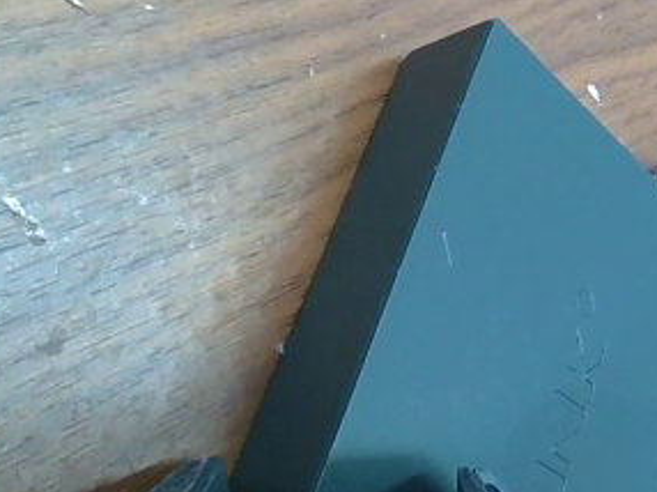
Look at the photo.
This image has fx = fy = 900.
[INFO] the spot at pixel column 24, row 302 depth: 13.8cm
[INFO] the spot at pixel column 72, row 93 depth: 14.7cm
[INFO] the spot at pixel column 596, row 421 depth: 16.9cm
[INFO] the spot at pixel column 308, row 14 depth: 17.5cm
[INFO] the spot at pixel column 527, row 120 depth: 16.6cm
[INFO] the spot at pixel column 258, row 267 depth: 16.2cm
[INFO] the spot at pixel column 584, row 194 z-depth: 17.3cm
